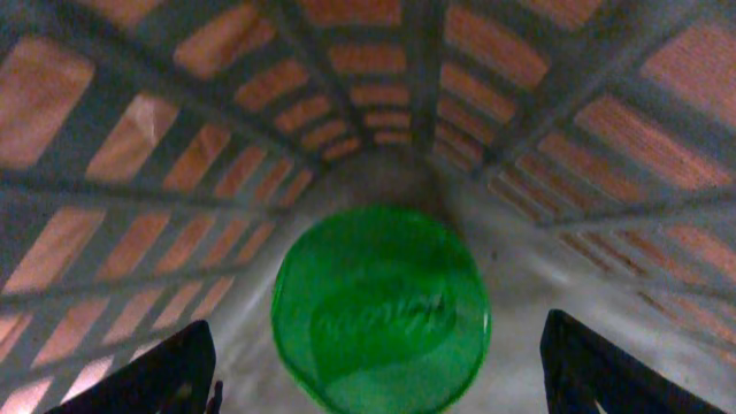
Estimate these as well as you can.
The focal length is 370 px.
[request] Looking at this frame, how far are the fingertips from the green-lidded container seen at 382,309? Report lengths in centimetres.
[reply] 1 centimeter
